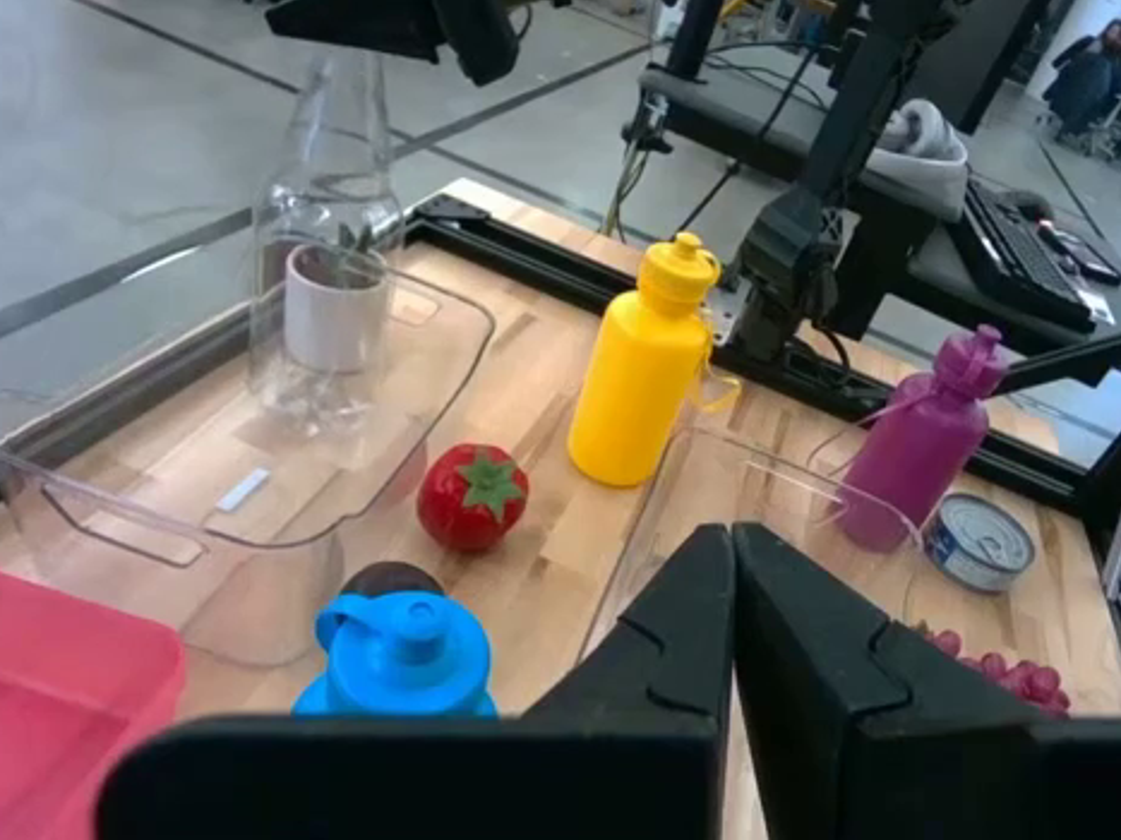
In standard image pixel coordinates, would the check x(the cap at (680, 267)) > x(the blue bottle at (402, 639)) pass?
yes
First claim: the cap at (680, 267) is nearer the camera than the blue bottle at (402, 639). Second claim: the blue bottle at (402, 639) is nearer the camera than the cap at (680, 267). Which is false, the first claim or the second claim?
the first claim
